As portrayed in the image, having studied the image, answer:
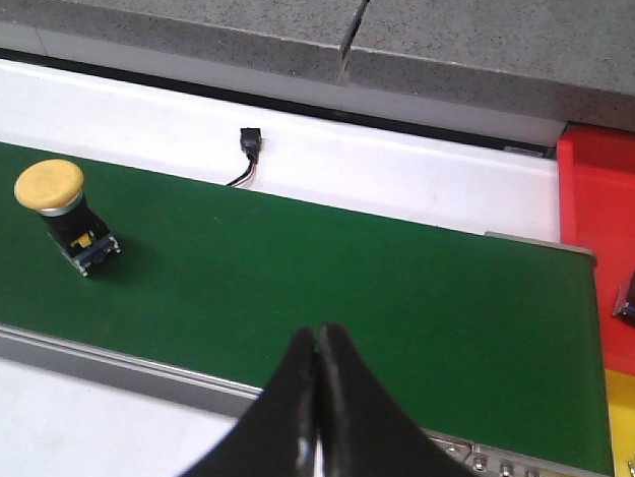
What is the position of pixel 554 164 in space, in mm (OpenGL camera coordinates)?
(238, 75, -505)

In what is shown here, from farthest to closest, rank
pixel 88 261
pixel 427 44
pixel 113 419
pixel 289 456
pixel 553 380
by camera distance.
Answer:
pixel 427 44, pixel 113 419, pixel 88 261, pixel 553 380, pixel 289 456

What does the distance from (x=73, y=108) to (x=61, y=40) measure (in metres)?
0.082

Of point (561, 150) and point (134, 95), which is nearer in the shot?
point (561, 150)

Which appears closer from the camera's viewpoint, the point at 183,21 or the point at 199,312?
the point at 199,312

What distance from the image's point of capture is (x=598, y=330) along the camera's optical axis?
1.069 ft

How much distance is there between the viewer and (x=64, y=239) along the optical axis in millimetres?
308

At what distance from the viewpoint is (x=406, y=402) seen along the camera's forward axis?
29.4 centimetres

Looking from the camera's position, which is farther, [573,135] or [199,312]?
[573,135]

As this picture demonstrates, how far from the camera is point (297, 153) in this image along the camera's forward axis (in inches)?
20.12

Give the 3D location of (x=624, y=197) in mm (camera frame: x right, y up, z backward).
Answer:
(291, 39, -479)

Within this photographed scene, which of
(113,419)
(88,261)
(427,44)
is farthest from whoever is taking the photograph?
(427,44)

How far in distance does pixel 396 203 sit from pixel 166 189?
8.26 inches

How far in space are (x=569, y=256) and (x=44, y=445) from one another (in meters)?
0.384

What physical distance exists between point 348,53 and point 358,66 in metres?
0.015

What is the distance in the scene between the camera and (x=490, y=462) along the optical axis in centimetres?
28.2

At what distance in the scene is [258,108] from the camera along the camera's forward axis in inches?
21.80

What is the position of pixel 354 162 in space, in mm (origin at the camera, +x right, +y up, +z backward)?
(37, 77, -504)

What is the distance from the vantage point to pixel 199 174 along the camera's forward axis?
49.2cm

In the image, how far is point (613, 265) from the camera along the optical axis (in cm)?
43.3

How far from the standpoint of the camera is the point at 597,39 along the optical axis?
47.4 cm

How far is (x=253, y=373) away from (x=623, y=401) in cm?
26.3

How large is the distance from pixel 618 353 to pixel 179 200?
35.3 centimetres
